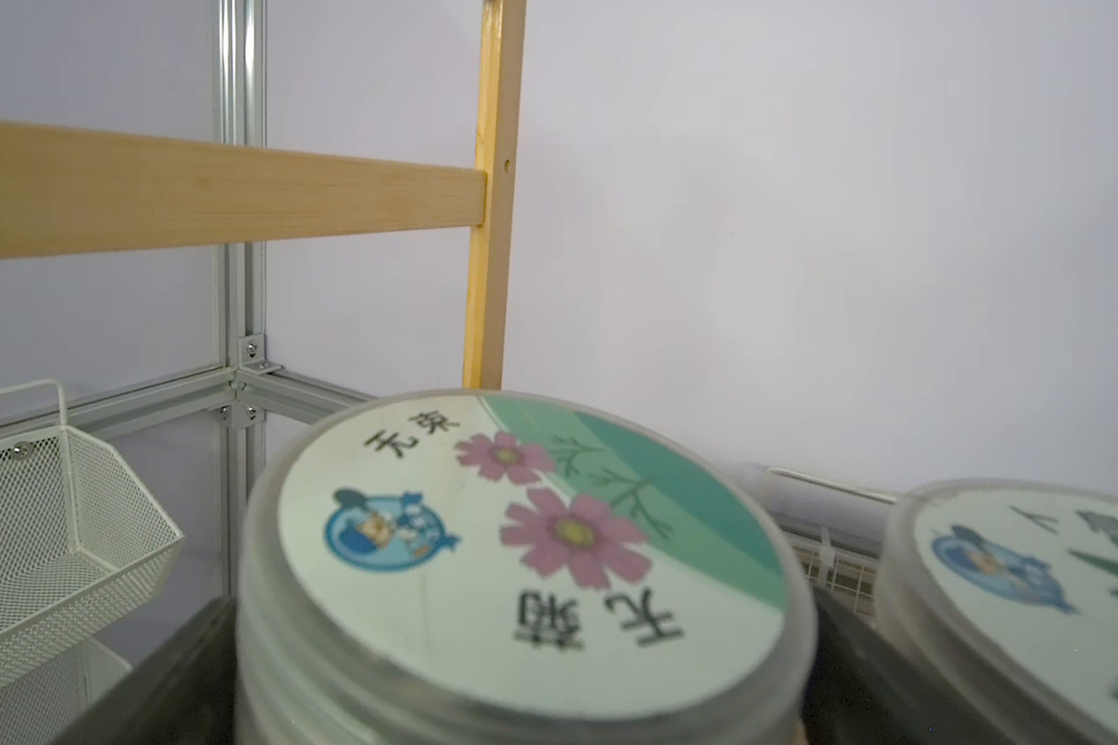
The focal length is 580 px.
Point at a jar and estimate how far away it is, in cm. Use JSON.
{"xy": [526, 608], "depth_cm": 7.0}
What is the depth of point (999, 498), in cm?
10.9
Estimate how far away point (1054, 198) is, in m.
0.298
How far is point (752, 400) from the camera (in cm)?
37.9
